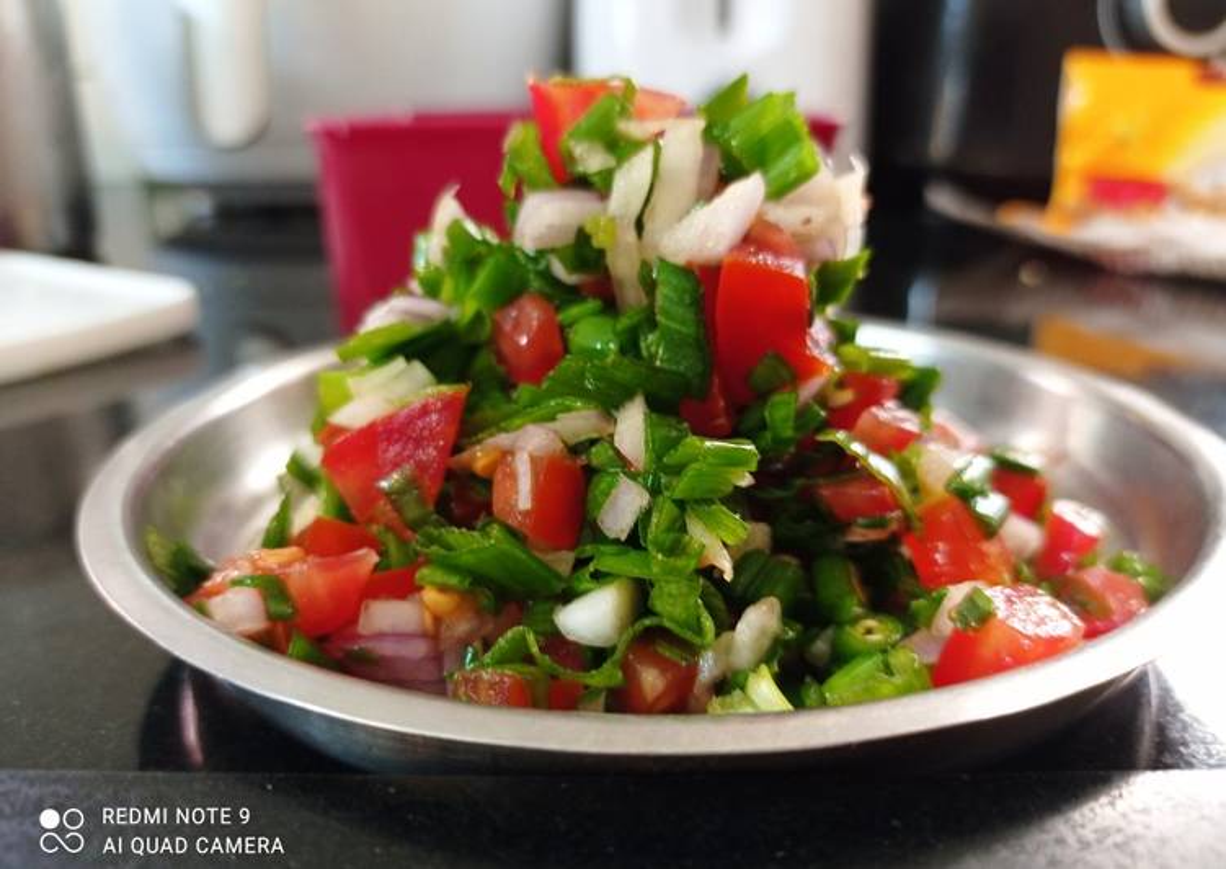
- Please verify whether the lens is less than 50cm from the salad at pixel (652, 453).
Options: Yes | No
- Yes
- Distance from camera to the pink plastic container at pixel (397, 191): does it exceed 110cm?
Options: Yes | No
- No
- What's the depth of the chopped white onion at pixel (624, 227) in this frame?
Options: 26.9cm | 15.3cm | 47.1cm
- 26.9cm
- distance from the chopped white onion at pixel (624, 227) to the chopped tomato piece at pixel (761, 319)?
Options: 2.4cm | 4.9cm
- 2.4cm
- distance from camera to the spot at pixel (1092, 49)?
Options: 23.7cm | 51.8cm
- 51.8cm
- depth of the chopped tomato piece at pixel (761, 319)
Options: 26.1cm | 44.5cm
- 26.1cm
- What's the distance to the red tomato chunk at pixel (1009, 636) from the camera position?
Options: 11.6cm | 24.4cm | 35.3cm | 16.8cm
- 24.4cm
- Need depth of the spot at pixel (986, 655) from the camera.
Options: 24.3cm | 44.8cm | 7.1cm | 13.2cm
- 24.3cm
